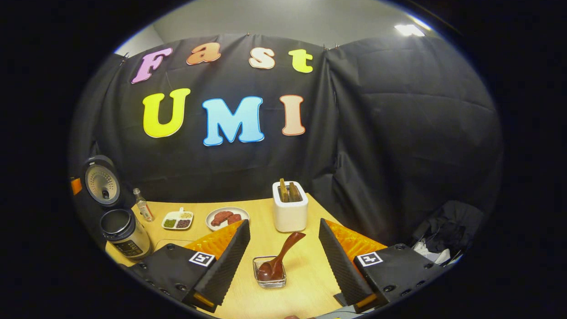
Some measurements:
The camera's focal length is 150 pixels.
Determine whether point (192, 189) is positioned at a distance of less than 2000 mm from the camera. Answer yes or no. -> yes
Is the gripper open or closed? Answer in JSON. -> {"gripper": "open"}
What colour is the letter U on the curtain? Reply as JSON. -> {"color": "yellow"}
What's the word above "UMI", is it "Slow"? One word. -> Fast
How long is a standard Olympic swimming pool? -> 50 metres
